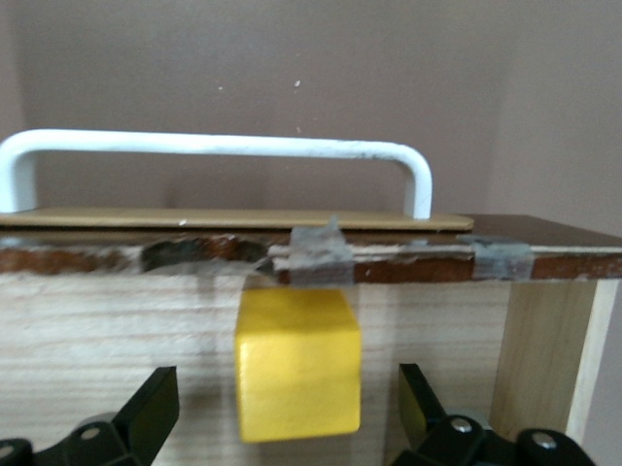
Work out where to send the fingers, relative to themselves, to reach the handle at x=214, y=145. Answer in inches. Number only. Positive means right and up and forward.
(-1.0, 3.8, -0.5)
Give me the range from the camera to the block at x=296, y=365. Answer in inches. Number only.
5.4
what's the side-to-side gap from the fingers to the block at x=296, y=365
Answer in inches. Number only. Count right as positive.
0.2
